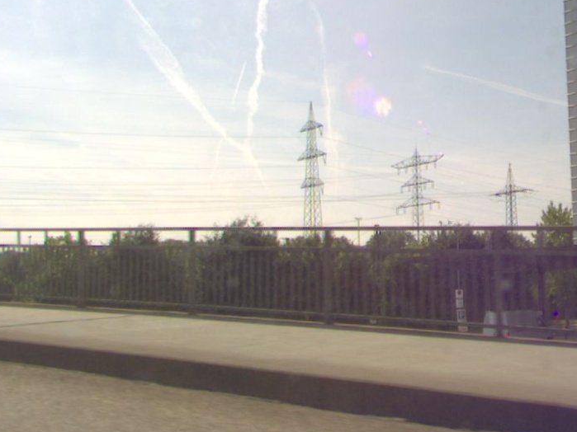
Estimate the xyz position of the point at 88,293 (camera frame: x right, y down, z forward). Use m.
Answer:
(-2.97, 1.16, 13.69)

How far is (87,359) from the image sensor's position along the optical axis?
8549mm

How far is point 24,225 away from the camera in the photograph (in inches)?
584

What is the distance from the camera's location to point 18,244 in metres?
15.0

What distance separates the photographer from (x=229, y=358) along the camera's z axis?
7617 millimetres

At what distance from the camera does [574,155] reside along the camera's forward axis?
183 ft

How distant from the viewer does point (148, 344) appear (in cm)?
879

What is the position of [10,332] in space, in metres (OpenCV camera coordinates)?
(-2.97, 1.24, 10.01)

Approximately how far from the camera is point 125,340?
9.10 m

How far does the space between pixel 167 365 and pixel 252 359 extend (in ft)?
2.60

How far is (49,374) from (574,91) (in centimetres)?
5352

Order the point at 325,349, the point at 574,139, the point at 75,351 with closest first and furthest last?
the point at 325,349 < the point at 75,351 < the point at 574,139

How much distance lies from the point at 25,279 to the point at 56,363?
6.21 m

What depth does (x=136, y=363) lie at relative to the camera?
26.5 feet

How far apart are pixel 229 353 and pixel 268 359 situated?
50 cm

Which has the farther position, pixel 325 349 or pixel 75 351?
pixel 75 351

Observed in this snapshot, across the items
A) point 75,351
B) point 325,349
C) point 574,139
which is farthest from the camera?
point 574,139

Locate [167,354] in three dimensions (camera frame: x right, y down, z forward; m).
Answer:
(-1.05, 1.23, 7.92)

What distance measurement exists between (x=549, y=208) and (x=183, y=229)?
55.9 metres

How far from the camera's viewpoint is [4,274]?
15.2 metres

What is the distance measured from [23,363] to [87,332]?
0.90 meters
